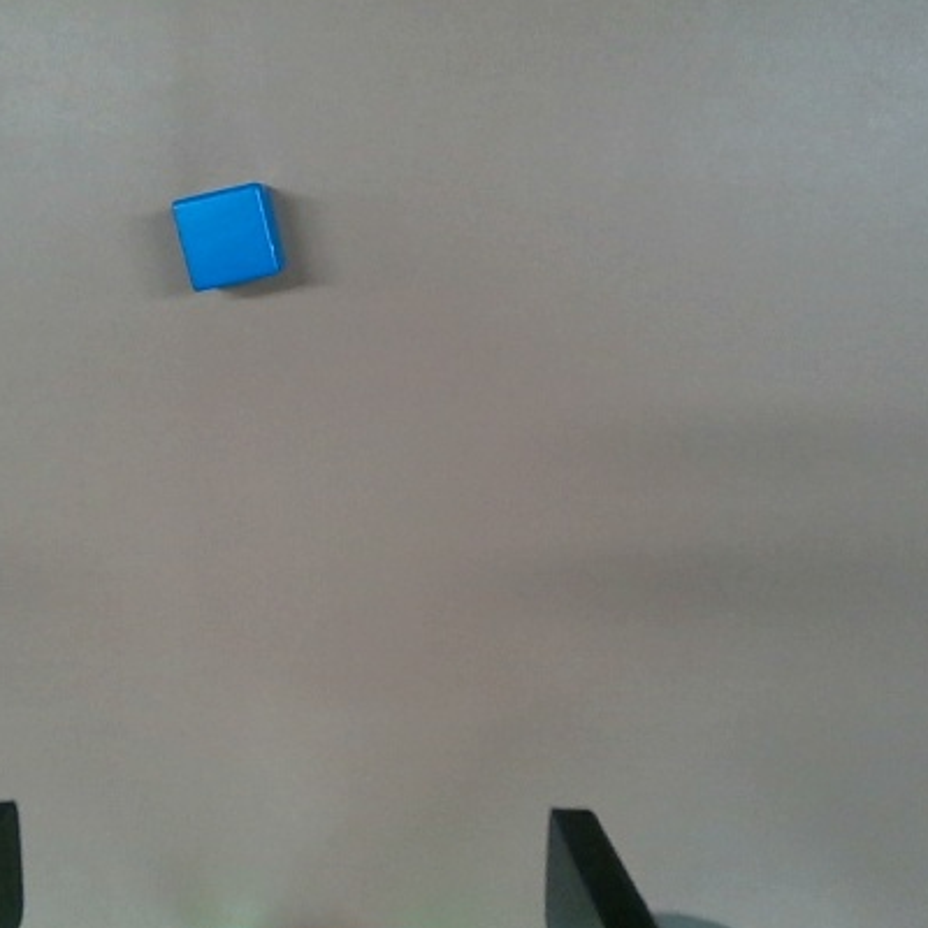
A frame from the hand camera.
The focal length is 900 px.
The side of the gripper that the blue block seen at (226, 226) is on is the left.
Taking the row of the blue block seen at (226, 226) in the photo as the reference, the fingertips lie below it.
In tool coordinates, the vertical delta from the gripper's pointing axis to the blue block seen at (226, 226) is 0.17 m up.
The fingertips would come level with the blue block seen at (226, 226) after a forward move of 0.35 m.
